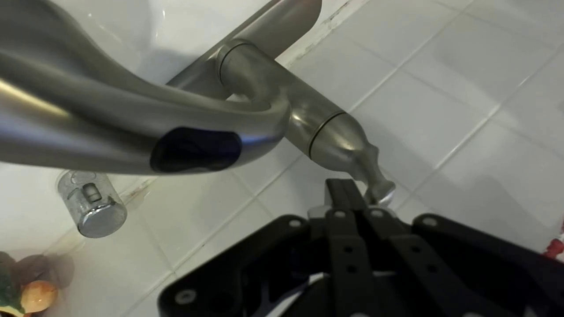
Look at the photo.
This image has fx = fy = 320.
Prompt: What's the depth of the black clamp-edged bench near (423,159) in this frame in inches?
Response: Black clamp-edged bench not visible

Prompt: Locate a chrome cap and estimate the distance from the camera (inches).
Response: (94,207), 11.4 inches

